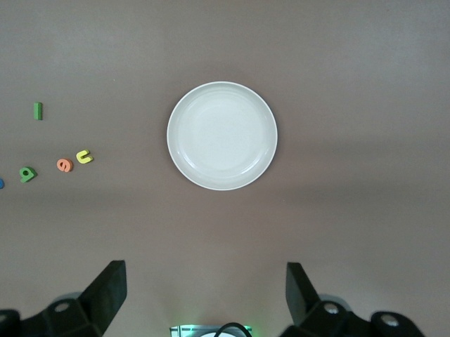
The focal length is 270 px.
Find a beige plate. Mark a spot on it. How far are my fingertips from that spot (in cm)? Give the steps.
Where the fingertips would meet: pixel (208, 268), depth ~ 16.4 cm
Beige plate: pixel (223, 135), depth ~ 50.8 cm
Ahead = object depth - fingertip depth = 50.8 - 16.4 = 34.4 cm
Right of the fingertips ~ 0.4 cm
Down from the fingertips ~ -12.3 cm
Distance = sqrt(ahead**2 + right**2 + down**2) = sqrt(34.4**2 + 0.4**2 + (-12.3)**2) = 36.5 cm
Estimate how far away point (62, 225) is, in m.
0.57
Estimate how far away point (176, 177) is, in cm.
53.8
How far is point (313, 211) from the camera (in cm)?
55.8
